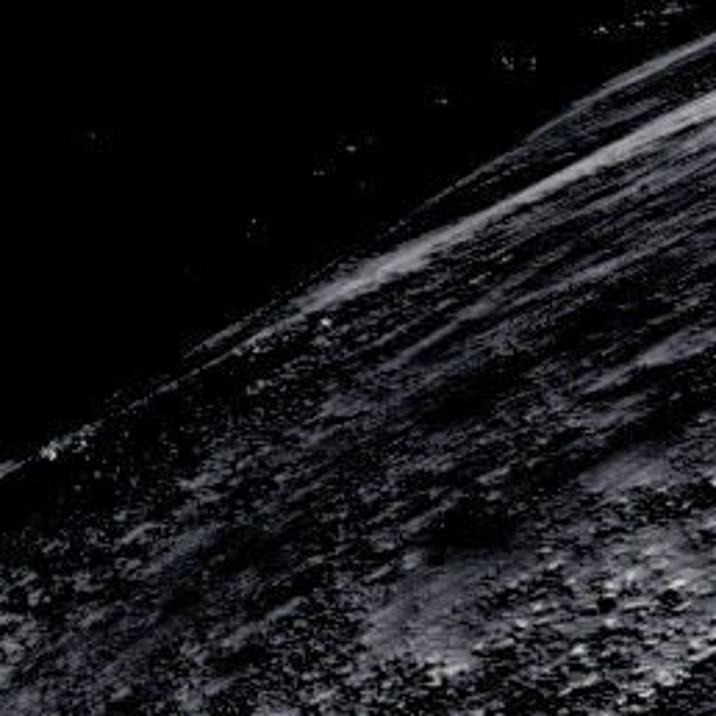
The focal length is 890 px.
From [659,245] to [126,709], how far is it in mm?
8326

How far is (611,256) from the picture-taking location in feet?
42.4

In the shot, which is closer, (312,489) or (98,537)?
(312,489)

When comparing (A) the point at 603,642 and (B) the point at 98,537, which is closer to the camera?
(A) the point at 603,642

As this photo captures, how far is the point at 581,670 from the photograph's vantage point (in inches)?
149

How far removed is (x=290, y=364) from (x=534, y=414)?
1931 centimetres

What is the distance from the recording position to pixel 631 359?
779 cm

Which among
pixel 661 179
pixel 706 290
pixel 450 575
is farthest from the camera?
pixel 661 179

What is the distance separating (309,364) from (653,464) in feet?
65.1

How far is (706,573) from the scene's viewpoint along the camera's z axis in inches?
150

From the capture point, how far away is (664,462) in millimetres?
5324

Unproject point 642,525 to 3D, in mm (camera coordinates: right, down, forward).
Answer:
(1595, 942, 4759)

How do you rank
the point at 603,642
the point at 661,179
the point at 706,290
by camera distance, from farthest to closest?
the point at 661,179 > the point at 706,290 > the point at 603,642

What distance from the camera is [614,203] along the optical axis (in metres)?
18.3

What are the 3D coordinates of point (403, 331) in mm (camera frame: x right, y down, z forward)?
(1139, -549, 20273)

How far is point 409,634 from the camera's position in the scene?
5.62 meters

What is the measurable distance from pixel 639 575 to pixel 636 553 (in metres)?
0.27

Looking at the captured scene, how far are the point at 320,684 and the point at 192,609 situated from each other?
5064 mm

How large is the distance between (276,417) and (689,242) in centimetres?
1244

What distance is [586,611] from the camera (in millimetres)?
4263

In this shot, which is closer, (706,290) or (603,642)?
(603,642)

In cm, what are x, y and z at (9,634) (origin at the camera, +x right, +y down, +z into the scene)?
(-659, 537, 1763)

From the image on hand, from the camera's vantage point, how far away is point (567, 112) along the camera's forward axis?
209 ft
